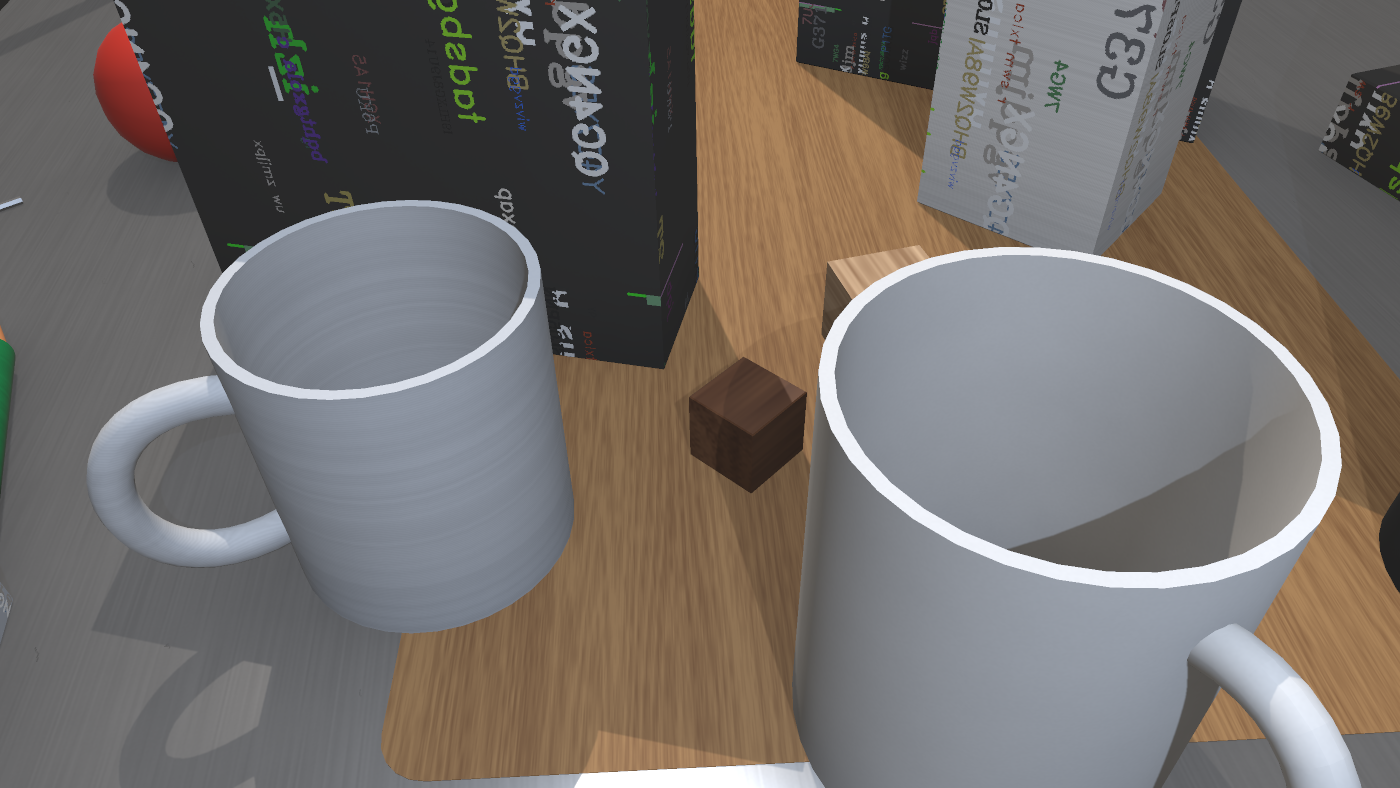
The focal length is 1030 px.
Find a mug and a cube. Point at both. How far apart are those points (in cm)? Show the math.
Mug: pixel (382, 464), depth ≈ 23.2 cm
Cube: pixel (747, 423), depth ≈ 29.8 cm
Gap across the image ≈ 8.6 cm
Depth gap = 29.8 - 23.2 = 6.6 cm
Total distance = √(gap across the image² + depth gap²) = √(8.6² + 6.6²) = 10.8 cm
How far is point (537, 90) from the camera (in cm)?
29.2
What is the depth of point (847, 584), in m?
0.192
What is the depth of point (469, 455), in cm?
24.1
